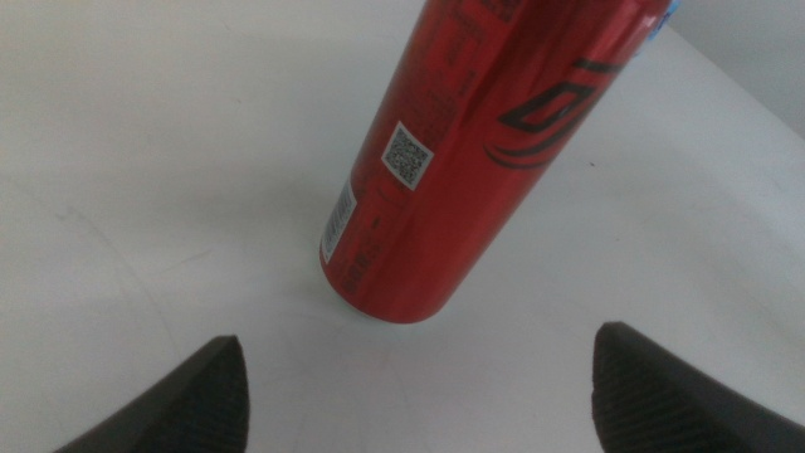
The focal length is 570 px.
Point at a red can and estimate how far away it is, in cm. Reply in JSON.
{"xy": [510, 67], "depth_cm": 14.6}
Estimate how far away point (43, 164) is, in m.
0.216
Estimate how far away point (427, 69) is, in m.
0.159
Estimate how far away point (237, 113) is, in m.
0.284
